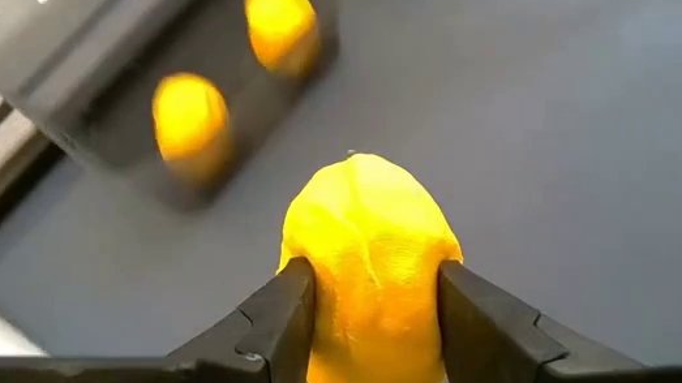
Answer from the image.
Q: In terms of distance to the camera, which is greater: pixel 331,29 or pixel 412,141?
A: pixel 331,29
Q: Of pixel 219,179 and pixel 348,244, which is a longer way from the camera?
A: pixel 219,179
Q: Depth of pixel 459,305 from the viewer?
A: 0.084 m
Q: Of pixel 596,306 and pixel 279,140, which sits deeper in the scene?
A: pixel 279,140
